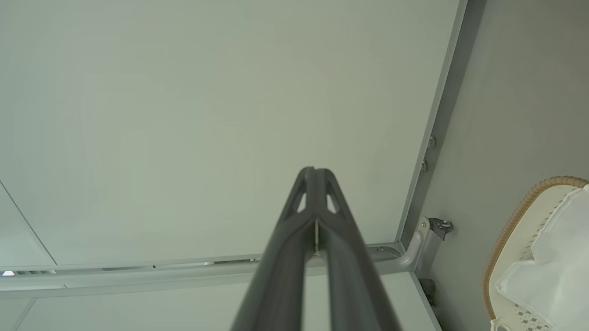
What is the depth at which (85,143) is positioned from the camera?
71.9 centimetres

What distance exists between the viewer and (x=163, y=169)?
779 mm

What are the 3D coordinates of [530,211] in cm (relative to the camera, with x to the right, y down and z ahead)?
(34.1, 6.7, 39.5)

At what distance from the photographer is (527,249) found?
17.12 inches

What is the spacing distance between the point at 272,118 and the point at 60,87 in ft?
1.577

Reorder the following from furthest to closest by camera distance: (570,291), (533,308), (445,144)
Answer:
(445,144) → (533,308) → (570,291)

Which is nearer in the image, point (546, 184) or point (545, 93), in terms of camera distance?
point (546, 184)

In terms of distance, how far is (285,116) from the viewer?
0.728m

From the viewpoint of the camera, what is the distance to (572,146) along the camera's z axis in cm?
44.6

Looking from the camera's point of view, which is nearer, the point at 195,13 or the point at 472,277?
the point at 195,13

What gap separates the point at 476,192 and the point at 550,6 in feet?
1.387

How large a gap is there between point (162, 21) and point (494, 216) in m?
0.849

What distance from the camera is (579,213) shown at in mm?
371

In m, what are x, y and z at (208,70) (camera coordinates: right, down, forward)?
(-0.197, -0.217, 0.649)

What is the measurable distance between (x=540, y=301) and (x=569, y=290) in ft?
0.161

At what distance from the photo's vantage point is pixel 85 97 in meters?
0.654

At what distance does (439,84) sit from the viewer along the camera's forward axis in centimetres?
70.1

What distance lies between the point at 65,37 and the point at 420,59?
2.573ft

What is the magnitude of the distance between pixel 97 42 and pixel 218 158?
369 mm

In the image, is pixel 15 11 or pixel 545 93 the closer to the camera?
pixel 545 93

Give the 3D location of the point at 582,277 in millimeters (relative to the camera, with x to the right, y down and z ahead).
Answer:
(423, 166, 392)

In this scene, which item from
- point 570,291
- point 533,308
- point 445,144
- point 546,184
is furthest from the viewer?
point 445,144

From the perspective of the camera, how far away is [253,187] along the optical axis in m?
0.844
